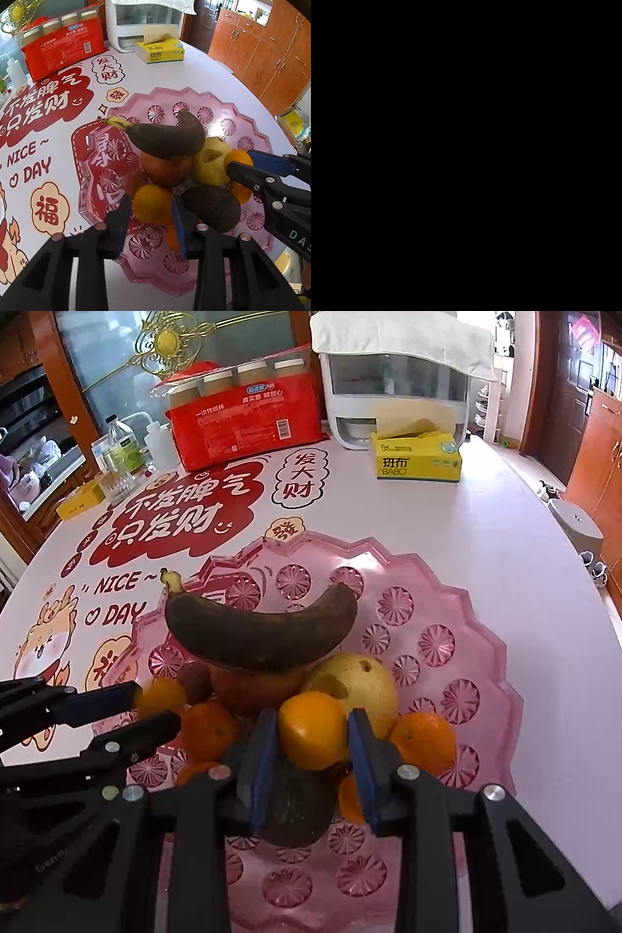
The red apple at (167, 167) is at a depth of 16.3 cm.
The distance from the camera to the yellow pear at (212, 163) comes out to 17.3 cm.
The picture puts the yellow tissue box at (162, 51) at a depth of 35.8 cm.
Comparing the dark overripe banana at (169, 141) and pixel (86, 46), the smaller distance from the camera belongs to the dark overripe banana at (169, 141).
